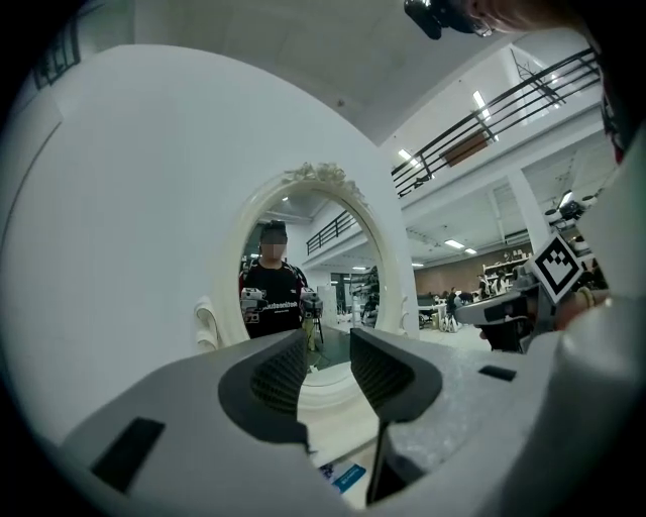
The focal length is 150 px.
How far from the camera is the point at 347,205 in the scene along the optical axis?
51.7 cm

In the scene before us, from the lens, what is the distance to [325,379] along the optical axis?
360mm

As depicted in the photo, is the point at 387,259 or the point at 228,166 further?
the point at 387,259

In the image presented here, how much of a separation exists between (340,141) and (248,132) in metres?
0.411

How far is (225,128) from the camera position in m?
0.328

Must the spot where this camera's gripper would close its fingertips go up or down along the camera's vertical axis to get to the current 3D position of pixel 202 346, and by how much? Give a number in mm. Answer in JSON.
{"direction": "down", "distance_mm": 121}

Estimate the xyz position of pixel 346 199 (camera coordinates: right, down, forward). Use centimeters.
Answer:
(7.4, -19.5, 49.9)

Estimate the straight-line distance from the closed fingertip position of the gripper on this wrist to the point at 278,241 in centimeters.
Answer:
32.7

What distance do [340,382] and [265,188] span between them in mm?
552

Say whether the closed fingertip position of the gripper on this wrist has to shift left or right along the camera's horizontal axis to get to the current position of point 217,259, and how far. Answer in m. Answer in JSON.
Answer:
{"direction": "left", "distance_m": 0.226}

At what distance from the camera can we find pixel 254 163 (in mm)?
354

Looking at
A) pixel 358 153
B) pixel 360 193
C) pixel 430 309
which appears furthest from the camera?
pixel 430 309

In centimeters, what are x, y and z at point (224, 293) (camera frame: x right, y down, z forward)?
(-19.9, 7.4, 26.6)

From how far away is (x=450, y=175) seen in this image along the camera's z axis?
5.893 ft

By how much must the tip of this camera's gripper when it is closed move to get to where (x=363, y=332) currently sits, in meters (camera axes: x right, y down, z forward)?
(0.019, 0.000, -0.011)

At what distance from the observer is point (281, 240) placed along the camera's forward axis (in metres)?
0.400

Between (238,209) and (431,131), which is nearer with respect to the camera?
(238,209)

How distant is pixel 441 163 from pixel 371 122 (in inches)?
84.72

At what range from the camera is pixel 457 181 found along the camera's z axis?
1744 mm

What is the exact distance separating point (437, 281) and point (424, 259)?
108.4 centimetres

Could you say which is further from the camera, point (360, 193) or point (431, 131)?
point (431, 131)

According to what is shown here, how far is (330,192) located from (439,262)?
6.359 metres

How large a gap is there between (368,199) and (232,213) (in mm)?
479

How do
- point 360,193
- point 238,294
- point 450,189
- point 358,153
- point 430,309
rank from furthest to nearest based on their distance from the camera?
1. point 430,309
2. point 450,189
3. point 358,153
4. point 360,193
5. point 238,294

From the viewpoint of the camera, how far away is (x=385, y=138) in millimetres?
3368

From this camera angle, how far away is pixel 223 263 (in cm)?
27.6

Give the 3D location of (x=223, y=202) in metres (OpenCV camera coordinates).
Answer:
(-0.231, -0.123, 0.299)
